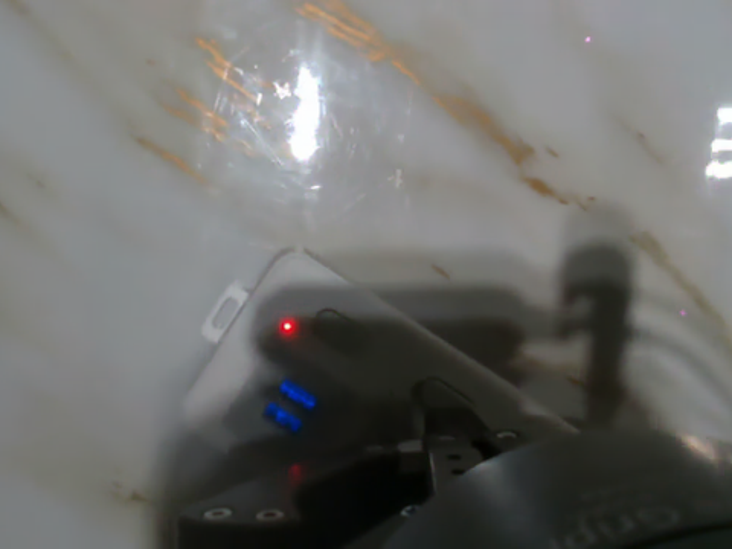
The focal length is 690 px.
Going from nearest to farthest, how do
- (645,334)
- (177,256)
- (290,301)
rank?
(290,301)
(177,256)
(645,334)

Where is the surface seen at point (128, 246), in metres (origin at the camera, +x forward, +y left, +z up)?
(0.244, 0.085, 0.010)

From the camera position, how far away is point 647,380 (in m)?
0.269

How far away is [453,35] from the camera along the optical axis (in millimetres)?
247

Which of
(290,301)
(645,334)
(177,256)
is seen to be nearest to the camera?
(290,301)

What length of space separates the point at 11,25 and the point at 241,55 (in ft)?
0.257

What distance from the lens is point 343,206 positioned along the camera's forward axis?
25.0 cm

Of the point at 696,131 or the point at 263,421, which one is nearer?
the point at 263,421

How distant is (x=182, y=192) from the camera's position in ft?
0.800

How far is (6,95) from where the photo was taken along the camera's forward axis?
0.234m

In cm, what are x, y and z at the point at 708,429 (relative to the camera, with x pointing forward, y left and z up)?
(27.4, -13.2, -6.0)

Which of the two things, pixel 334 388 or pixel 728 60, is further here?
pixel 728 60

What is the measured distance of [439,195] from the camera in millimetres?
253

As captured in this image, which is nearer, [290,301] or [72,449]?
[290,301]

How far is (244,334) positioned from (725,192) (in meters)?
0.184

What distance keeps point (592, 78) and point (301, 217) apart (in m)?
0.116

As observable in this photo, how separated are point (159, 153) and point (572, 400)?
179 mm

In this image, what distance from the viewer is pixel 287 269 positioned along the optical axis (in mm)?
223

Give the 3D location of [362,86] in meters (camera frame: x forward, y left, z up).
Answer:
(0.246, 0.001, 0.067)

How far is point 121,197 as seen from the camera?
0.794 feet

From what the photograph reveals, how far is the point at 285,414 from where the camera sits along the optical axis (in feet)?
0.746

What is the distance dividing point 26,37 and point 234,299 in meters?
0.114

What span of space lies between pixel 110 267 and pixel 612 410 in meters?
0.195
